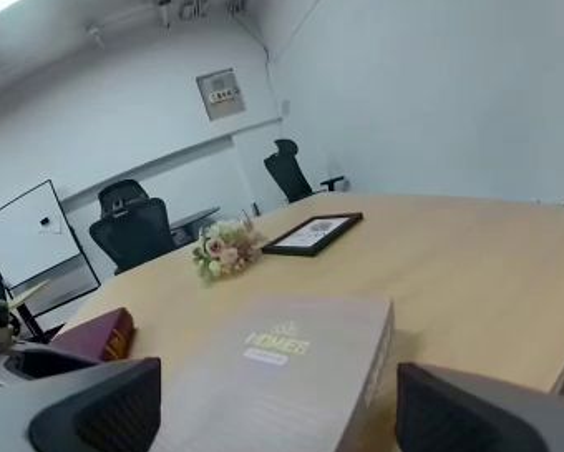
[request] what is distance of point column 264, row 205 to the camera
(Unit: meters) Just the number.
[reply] 3.095
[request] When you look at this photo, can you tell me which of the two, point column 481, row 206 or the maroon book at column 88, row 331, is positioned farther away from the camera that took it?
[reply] point column 481, row 206
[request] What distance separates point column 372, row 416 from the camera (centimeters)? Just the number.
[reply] 14.2
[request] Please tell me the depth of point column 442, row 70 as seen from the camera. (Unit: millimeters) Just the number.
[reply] 1085
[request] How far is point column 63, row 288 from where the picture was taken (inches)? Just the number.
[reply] 92.9
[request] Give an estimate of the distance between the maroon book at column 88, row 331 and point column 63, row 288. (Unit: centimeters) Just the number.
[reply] 313.9
